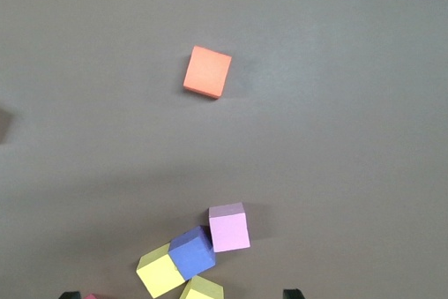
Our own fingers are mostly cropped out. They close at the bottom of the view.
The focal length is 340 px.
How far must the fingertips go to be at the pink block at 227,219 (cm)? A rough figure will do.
It's 40 centimetres.
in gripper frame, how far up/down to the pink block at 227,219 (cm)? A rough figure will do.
Go 6 centimetres down.
